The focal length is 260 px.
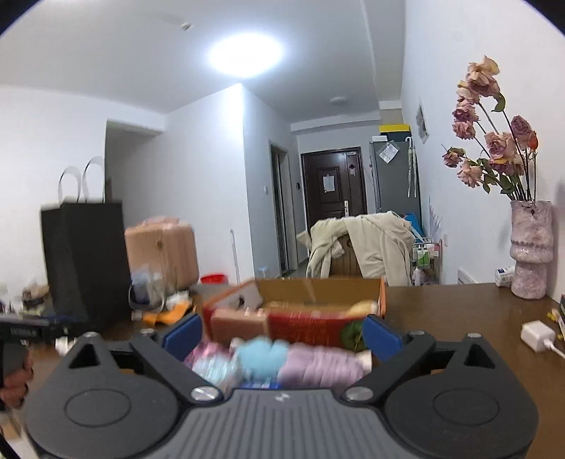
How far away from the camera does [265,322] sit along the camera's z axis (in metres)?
0.399

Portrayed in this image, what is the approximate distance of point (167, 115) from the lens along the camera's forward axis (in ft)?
10.501

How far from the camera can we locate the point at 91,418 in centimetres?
3.7

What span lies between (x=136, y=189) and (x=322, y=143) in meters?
3.401

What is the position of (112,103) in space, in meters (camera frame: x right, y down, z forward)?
(-2.178, -1.903, 2.358)

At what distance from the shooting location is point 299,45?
2027 mm

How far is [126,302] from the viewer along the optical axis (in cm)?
64.1

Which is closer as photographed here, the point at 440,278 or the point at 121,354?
the point at 121,354

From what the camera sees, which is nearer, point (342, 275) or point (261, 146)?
point (342, 275)

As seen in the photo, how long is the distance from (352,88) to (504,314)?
3650 mm

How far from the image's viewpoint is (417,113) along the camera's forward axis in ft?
6.441

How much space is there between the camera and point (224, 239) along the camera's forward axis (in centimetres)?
317.2

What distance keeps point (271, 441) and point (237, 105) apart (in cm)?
340.6

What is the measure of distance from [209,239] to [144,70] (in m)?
2.245

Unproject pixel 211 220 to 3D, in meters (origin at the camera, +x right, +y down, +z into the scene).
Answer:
(-0.921, -0.436, 3.184)

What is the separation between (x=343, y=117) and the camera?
162.39 inches

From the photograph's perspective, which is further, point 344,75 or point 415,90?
point 344,75
